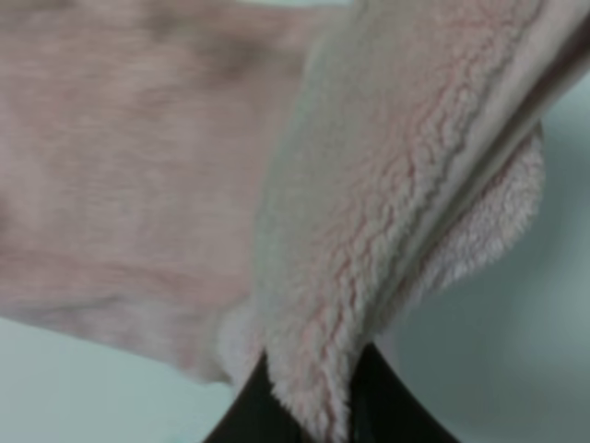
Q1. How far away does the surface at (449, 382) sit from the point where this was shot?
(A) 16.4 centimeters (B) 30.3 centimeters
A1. (B)

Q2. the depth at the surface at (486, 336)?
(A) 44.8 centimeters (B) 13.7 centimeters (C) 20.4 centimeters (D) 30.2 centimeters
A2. (D)

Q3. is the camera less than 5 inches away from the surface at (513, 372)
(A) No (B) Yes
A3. (A)

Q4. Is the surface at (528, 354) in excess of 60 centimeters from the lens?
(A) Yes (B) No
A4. (B)

